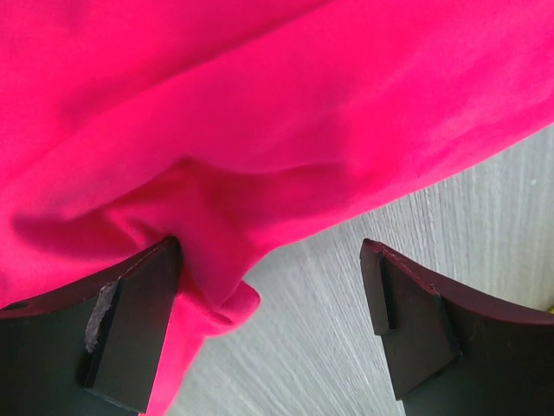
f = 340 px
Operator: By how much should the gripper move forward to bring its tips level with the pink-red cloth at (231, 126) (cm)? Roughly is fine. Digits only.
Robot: 3
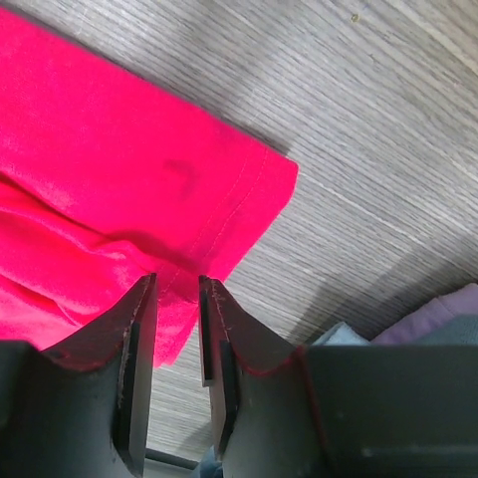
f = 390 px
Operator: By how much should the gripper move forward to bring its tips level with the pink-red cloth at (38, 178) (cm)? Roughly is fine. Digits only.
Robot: 3
